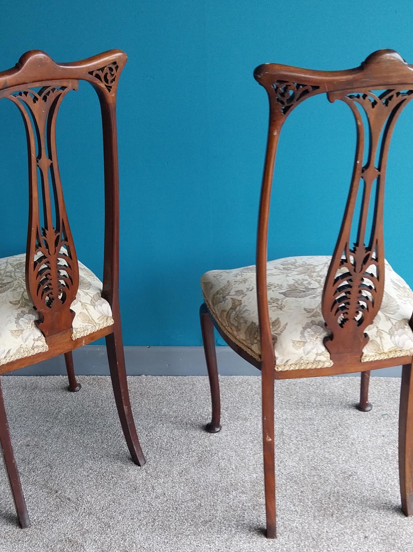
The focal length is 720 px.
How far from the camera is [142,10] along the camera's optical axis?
2.09 meters

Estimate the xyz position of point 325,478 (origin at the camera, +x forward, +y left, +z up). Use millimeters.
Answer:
(1880, -317, -539)

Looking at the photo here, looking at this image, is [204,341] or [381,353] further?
[204,341]

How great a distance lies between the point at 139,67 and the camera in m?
2.13

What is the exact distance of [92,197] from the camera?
2.27m

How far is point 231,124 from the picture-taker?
7.10ft

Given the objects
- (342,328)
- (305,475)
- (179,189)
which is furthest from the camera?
(179,189)

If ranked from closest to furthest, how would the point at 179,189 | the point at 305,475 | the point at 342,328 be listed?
the point at 342,328 < the point at 305,475 < the point at 179,189

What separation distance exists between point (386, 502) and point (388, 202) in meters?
0.91

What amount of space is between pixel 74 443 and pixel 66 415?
0.17 m

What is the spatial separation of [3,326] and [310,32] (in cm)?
118

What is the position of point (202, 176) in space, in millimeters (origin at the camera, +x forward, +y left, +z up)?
(2218, 13, 301)

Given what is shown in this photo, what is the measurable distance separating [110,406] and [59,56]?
1.07 meters

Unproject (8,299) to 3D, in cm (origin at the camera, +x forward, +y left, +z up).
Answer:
(170, 47, -6)

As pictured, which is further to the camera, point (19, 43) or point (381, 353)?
point (19, 43)

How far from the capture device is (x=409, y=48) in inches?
81.6

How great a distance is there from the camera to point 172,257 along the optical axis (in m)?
2.32

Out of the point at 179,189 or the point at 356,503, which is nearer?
the point at 356,503

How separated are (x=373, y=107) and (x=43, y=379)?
1526mm

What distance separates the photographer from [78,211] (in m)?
2.29

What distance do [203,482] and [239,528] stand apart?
0.67 feet

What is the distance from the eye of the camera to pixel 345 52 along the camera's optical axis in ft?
6.84

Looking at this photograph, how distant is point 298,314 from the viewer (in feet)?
5.29
